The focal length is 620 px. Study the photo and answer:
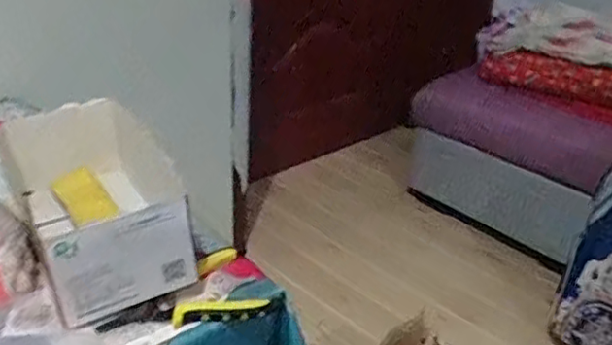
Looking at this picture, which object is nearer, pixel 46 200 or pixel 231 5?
pixel 46 200

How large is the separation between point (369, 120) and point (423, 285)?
55.3cm

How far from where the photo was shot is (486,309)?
4.538 feet

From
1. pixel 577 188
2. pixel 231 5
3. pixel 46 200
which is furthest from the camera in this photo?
pixel 577 188

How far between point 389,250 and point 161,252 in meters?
1.098

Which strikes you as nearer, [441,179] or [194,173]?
[194,173]

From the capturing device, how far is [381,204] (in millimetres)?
1881

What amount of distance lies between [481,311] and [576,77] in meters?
0.597

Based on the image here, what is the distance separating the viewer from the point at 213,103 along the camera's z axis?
4.461 ft

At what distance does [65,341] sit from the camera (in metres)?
0.530

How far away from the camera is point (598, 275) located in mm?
1190

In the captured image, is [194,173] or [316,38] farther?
[316,38]

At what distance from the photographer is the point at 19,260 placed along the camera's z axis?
0.575 m

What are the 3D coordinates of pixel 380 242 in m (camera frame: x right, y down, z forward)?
(0.192, 0.181, 1.604)

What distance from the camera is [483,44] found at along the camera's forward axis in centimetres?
161.6

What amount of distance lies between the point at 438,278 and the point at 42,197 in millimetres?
1030

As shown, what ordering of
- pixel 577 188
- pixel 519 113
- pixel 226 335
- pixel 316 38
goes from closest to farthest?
pixel 226 335 → pixel 577 188 → pixel 519 113 → pixel 316 38

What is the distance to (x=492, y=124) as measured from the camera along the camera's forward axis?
1.662 meters

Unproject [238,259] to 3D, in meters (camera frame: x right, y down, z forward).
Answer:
(-0.071, 0.092, 0.657)

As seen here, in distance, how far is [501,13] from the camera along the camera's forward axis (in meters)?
1.721

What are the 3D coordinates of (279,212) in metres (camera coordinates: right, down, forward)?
(-0.066, 0.099, 1.549)

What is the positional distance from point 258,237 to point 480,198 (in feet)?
1.923

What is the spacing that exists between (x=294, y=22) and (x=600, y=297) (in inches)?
41.25
